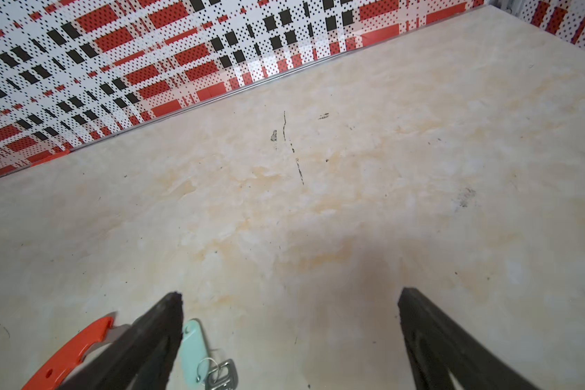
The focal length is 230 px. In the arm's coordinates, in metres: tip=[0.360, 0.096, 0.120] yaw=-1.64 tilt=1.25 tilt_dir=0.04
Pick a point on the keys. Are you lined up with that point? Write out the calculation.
Keys: at (193, 345)
Where the gripper would land, going straight down: (334, 355)
Offset right in the picture ≈ -0.119 m
Offset up in the picture ≈ 0.012 m
Picture right, in the arm's axes = (cos(yaw), sin(yaw)) = (cos(-1.64), sin(-1.64)) = (-0.069, -0.998)
Picture up, in the arm's axes = (-sin(yaw), cos(yaw)) = (0.998, -0.069)
Move = offset right × picture right + offset up × picture up = -0.119 × (-0.069, -0.998) + 0.012 × (0.998, -0.069) = (0.020, 0.118) m
New position = tip + move = (0.360, 0.096) + (0.020, 0.118) = (0.380, 0.214) m
Length of the move = √(0.020² + 0.118²) = 0.120 m
Lined up (within 0.02 m)? 0.120 ≥ 0.02, so no
